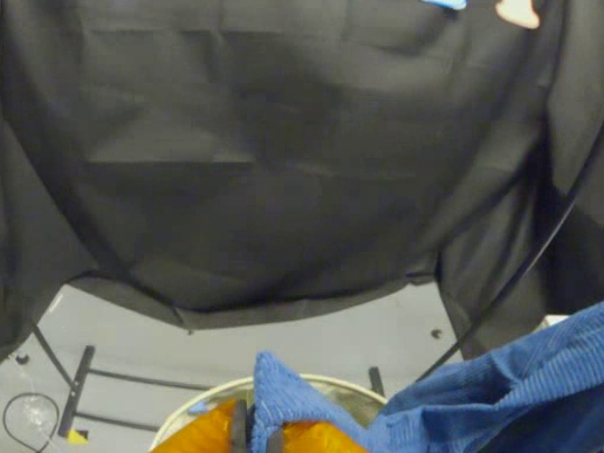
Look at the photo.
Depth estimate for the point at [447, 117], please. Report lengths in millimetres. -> 973 millimetres
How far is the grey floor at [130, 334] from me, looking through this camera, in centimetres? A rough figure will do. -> 98 centimetres
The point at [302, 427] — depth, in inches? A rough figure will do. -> 4 inches
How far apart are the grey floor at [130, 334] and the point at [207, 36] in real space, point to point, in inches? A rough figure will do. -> 38 inches
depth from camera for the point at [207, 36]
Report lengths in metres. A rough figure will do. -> 0.75 metres
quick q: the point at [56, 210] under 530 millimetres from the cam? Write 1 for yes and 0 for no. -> 0
